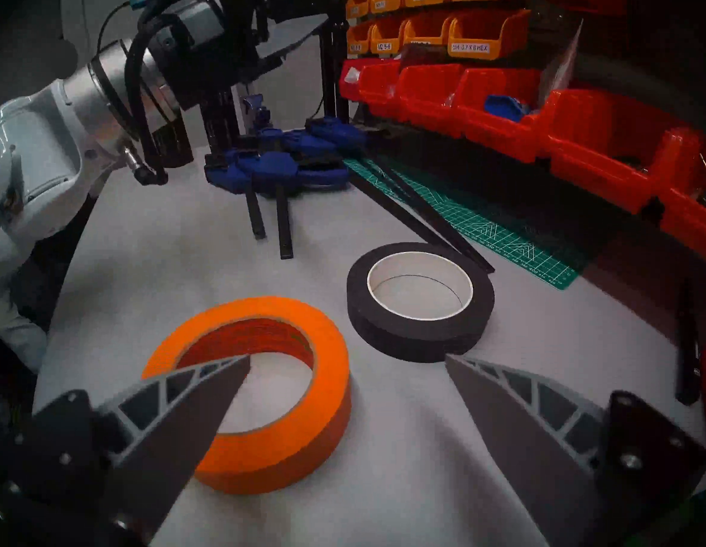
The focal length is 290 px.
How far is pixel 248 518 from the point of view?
12.4 cm

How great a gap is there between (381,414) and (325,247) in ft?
0.606

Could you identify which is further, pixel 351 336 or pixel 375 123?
pixel 375 123

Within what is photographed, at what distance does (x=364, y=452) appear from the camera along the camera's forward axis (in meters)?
0.152

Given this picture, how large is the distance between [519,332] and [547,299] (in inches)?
2.09

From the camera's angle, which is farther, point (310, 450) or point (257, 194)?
point (257, 194)

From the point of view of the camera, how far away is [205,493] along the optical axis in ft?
0.435

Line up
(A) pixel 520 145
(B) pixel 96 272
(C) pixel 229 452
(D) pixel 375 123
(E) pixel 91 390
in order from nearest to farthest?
(C) pixel 229 452
(E) pixel 91 390
(A) pixel 520 145
(B) pixel 96 272
(D) pixel 375 123

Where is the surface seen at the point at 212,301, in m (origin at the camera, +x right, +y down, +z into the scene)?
(-0.124, 0.024, 0.249)

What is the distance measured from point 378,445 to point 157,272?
0.895 ft

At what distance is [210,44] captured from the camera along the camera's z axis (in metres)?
0.176

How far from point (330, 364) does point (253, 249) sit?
7.81 inches

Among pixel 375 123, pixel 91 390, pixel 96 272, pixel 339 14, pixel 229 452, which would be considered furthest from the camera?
pixel 375 123

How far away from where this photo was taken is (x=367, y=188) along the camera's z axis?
1.328ft

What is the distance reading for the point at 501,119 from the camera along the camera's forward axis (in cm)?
25.5

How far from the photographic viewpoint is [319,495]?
0.442ft

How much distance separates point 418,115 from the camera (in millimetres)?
346

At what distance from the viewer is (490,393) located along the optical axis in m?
0.084

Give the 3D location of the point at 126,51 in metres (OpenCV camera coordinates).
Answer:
(-0.156, -0.155, 0.158)

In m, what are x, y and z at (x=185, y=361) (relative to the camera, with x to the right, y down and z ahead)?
(-0.100, 0.052, 0.164)

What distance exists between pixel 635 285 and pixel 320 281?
0.312 meters

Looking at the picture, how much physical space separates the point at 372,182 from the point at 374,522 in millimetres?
406

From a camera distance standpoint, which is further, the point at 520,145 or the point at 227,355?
the point at 520,145
